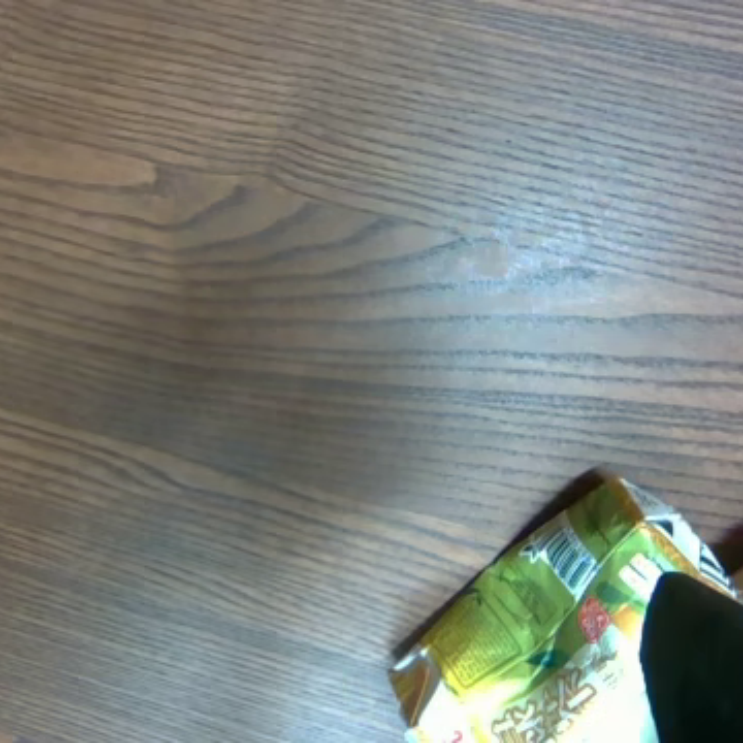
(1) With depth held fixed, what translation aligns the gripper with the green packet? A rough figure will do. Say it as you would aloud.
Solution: four inches right; six inches down
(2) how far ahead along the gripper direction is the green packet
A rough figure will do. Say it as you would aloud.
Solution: four inches
